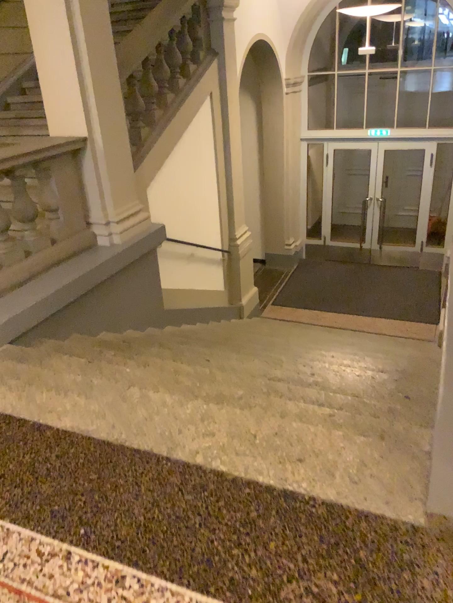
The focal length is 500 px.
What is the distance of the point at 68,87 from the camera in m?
3.87

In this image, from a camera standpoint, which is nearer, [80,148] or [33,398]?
[33,398]

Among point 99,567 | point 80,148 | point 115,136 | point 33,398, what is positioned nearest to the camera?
point 99,567

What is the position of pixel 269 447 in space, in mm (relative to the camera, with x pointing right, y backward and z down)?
(169, -1956, 594)

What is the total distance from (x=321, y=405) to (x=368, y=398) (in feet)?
1.20

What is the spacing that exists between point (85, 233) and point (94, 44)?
57.0 inches

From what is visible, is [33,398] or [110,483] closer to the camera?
[110,483]

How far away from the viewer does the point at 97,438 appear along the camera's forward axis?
206cm

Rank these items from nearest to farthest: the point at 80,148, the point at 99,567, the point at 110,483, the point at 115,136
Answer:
the point at 99,567 → the point at 110,483 → the point at 80,148 → the point at 115,136

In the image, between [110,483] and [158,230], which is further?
[158,230]

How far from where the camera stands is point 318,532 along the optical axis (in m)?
1.60

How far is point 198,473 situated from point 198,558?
344 millimetres

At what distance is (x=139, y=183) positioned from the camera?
4508mm

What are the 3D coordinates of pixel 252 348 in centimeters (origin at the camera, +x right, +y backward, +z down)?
(21, -401, 43)

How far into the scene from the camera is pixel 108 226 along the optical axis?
4.34m

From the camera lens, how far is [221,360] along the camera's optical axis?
3.39m

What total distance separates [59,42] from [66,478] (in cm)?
325

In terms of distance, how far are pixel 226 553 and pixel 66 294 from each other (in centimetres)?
248

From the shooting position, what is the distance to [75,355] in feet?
9.28

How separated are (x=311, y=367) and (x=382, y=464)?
5.33 ft

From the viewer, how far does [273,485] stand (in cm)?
178

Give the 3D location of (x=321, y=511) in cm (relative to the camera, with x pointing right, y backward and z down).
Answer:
(32, -167, 72)

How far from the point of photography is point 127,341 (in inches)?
150
